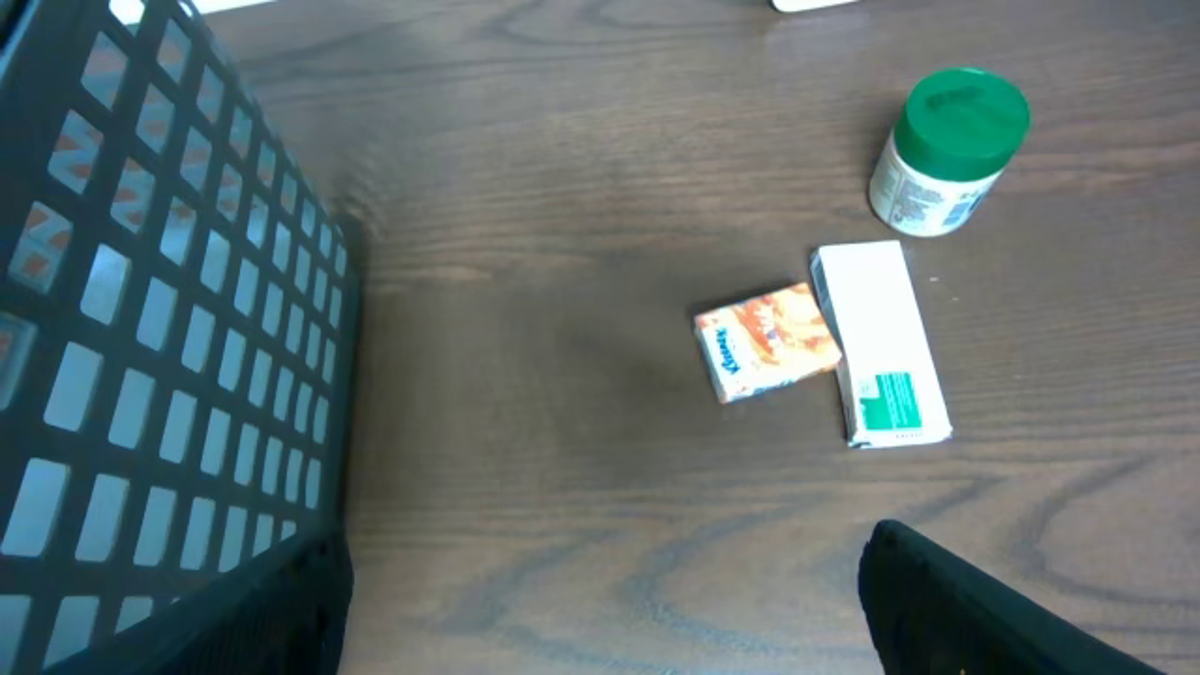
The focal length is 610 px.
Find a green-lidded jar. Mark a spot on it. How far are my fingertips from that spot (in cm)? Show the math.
Where the fingertips would meet: pixel (598, 554), depth ~ 9.5 cm
Green-lidded jar: pixel (964, 122), depth ~ 33.9 cm
Ahead = object depth - fingertip depth = 33.9 - 9.5 = 24.4 cm
Right of the fingertips ~ 20.3 cm
Down from the fingertips ~ -15.5 cm
Distance = sqrt(ahead**2 + right**2 + down**2) = sqrt(24.4**2 + 20.3**2 + (-15.5)**2) = 35.3 cm
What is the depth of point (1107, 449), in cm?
34.4
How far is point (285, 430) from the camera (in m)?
0.31
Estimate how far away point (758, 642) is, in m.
0.33
